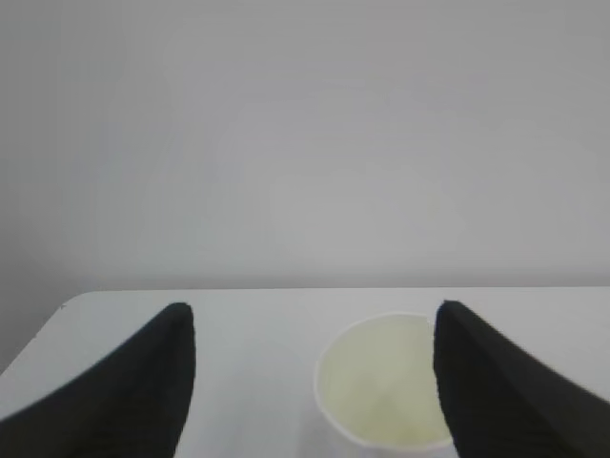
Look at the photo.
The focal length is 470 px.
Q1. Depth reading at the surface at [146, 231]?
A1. approx. 488 mm

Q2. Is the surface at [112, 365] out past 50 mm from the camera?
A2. yes

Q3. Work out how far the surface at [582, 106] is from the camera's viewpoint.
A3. approx. 379 mm

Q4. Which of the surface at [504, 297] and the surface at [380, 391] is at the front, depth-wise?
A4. the surface at [380, 391]

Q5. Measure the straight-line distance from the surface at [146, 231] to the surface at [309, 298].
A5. approx. 182 mm

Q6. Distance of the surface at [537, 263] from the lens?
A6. approx. 464 mm

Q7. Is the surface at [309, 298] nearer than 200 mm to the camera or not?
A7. no

